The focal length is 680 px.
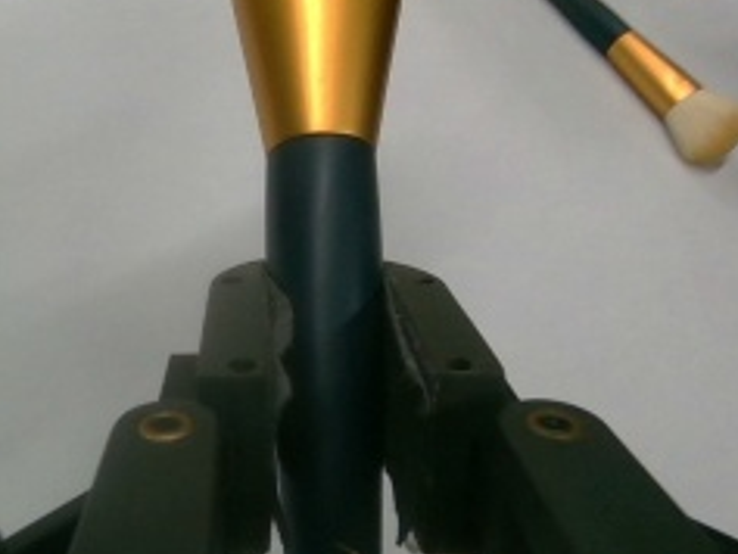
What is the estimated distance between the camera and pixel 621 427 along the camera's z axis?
0.245 meters

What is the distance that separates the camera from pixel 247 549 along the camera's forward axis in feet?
0.247

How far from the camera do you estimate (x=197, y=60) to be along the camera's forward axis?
26.8 centimetres

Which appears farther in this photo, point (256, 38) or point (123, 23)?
point (123, 23)

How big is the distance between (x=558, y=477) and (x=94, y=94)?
228mm

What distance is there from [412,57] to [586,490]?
0.282 metres

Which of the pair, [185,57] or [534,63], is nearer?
[185,57]

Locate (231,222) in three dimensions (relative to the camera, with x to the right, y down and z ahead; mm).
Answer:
(-48, -19, 231)

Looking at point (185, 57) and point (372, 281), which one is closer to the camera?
point (372, 281)

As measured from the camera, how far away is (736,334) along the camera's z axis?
0.956ft

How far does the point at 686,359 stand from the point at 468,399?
224 millimetres

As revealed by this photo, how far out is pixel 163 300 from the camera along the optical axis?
0.205 meters

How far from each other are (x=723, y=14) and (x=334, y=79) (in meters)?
0.442

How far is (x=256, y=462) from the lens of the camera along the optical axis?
0.073m

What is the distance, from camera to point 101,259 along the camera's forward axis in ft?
0.671

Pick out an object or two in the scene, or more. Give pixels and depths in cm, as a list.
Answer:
- large makeup brush [325,138]: 9.1 cm

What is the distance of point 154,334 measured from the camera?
7.78 inches

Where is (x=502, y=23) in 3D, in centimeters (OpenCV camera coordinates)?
(6.7, -13.0, 36.2)
